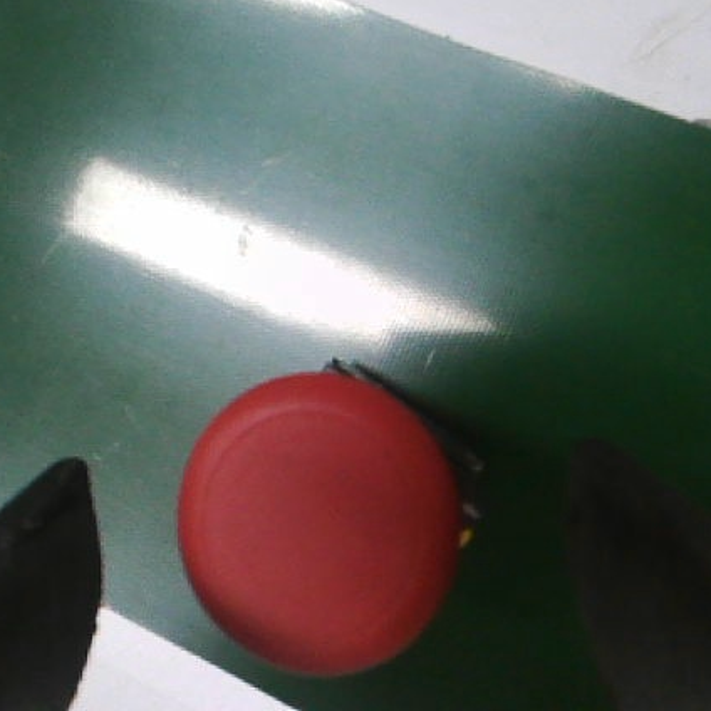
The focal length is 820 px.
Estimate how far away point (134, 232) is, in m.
0.20
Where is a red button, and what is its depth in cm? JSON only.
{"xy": [319, 500], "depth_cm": 11.6}
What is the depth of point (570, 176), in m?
0.18
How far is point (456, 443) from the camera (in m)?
0.18
